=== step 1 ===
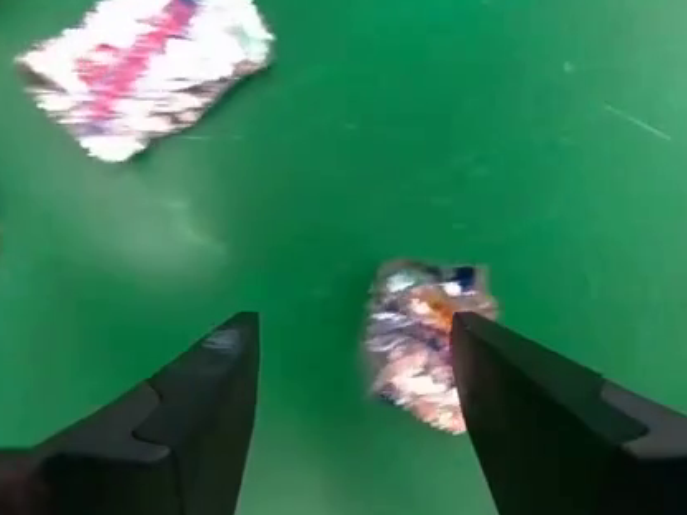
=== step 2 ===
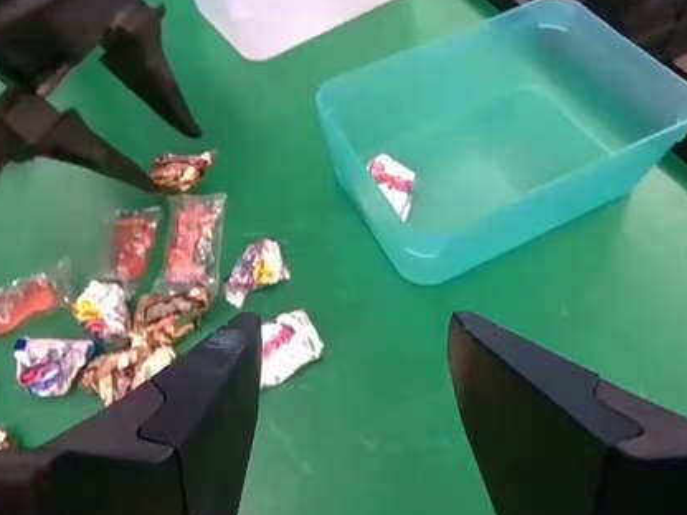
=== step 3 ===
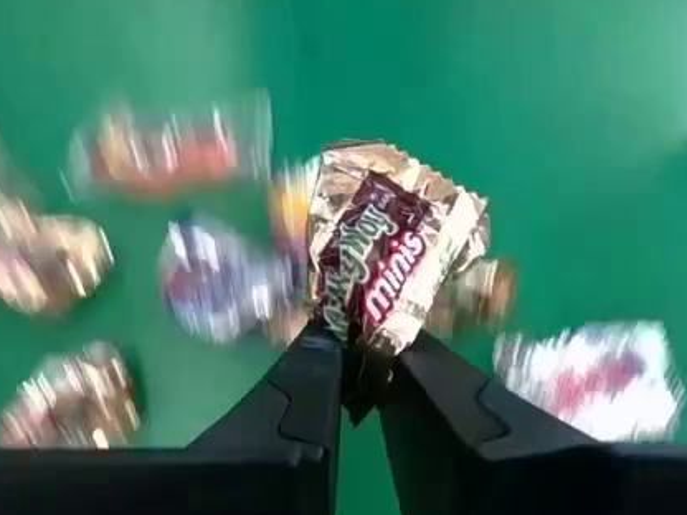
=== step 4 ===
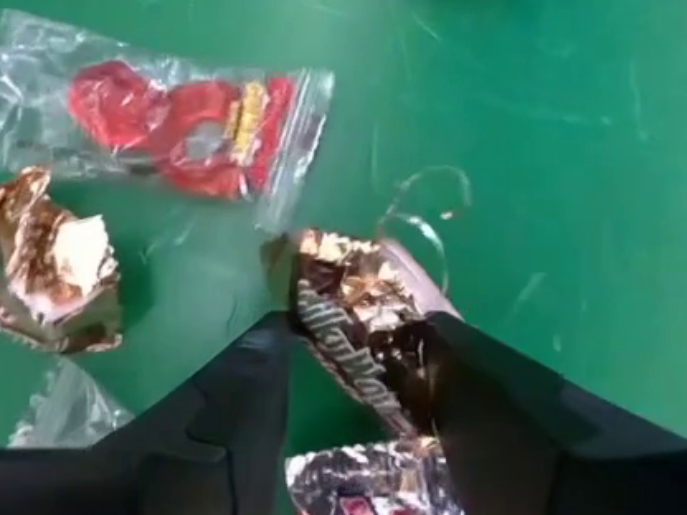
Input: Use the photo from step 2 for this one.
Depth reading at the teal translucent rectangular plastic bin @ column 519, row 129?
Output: 373 millimetres
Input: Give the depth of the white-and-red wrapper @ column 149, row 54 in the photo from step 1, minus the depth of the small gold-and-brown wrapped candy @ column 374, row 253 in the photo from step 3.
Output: 25 millimetres
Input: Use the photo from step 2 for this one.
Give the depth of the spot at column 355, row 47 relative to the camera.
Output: 430 millimetres
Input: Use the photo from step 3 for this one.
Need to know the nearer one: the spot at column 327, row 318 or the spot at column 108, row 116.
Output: the spot at column 327, row 318
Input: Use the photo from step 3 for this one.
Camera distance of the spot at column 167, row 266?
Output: 169 millimetres
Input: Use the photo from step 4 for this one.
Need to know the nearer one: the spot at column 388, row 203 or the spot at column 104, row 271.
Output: the spot at column 104, row 271
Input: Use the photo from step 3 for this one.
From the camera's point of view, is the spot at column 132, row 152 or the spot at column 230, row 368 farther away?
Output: the spot at column 132, row 152
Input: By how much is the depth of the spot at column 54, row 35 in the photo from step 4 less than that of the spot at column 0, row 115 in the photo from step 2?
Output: 128 millimetres
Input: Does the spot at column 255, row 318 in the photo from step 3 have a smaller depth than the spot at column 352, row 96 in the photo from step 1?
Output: nope
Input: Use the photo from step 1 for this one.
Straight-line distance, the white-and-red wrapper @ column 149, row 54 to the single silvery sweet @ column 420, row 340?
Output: 91 millimetres
